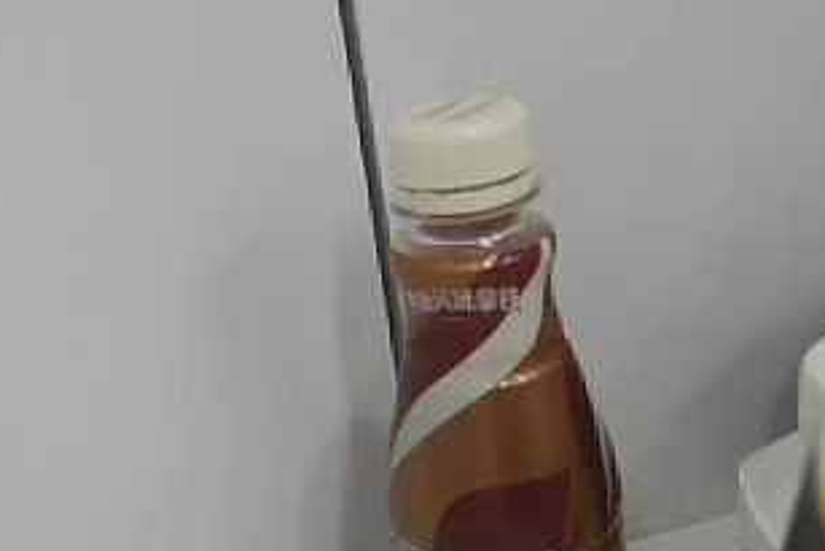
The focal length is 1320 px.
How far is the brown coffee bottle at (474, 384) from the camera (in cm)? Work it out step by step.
Physical size: about 4.3 cm
Edges: (398, 395), (582, 369)
Apparent size = sqrt((582 - 398)^2 + (395 - 369)^2) = 186 px
Depth = focal length * physical size / apparent size = 1320 * 4.3 / 186 = 30.5 cm
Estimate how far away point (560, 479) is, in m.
0.300
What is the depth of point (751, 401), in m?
0.420
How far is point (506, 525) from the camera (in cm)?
30.0
